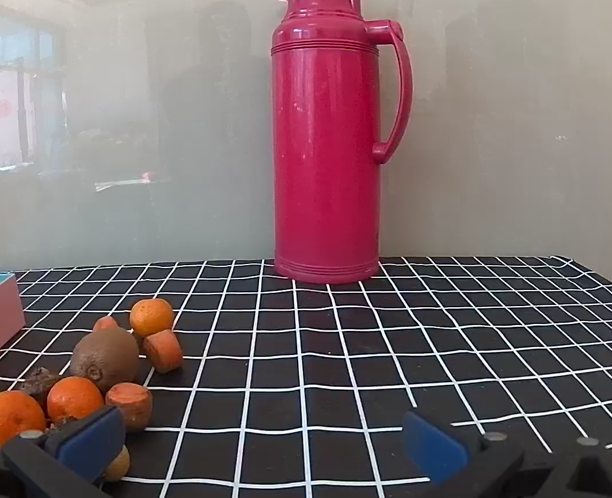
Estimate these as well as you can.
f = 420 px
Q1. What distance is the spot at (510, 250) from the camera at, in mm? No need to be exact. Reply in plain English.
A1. Roughly 639 millimetres.

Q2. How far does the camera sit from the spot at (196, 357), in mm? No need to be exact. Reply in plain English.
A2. Maybe 336 millimetres.

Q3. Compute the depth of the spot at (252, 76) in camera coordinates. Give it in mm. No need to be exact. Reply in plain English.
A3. Close to 559 millimetres.

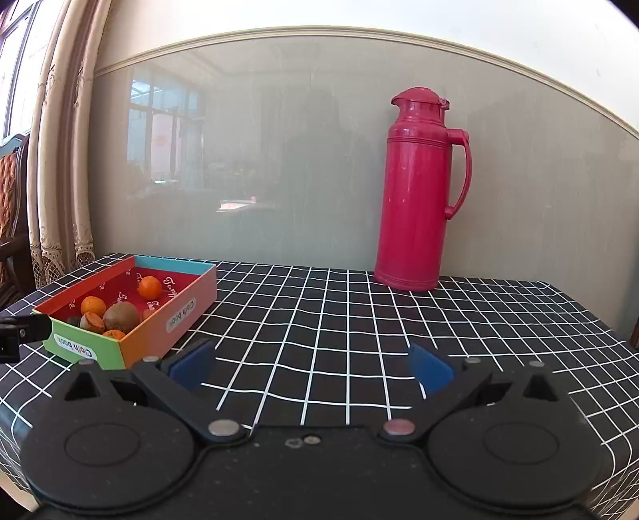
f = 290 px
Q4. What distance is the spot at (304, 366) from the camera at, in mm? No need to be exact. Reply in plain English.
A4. Roughly 316 millimetres.

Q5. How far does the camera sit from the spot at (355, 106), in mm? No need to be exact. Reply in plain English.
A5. Maybe 564 millimetres.

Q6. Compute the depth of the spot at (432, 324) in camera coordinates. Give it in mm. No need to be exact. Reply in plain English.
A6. Close to 415 millimetres.

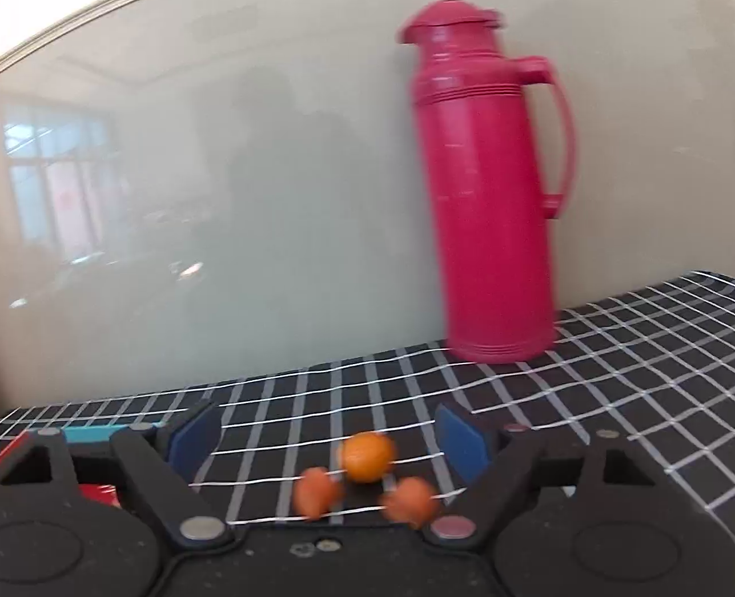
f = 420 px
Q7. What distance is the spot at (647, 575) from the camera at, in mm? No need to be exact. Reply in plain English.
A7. Roughly 40 millimetres.

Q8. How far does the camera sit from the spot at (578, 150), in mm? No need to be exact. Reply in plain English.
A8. Maybe 504 millimetres.

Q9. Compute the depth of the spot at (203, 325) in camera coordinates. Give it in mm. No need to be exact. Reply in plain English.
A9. Close to 526 millimetres.

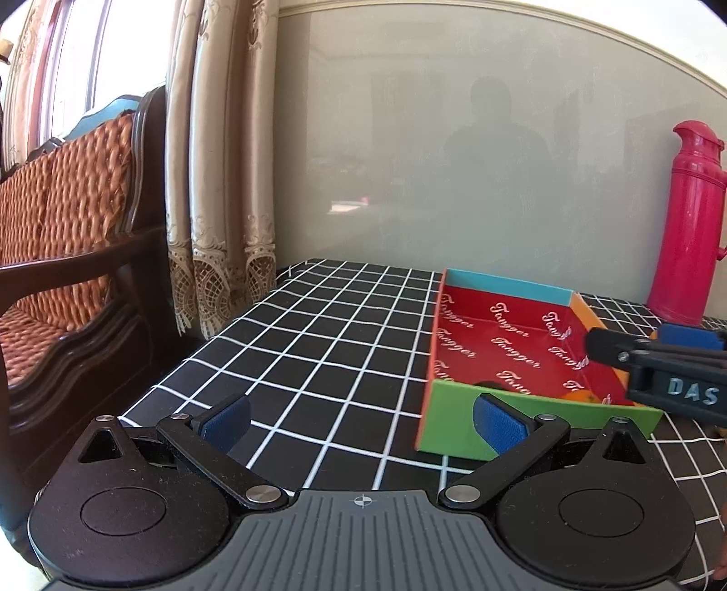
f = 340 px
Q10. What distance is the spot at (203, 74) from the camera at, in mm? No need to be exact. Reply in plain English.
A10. Roughly 423 millimetres.

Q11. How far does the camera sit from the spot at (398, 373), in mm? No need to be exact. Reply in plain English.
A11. Maybe 295 millimetres.

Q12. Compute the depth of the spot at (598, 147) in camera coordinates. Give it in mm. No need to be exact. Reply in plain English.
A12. Close to 460 millimetres.

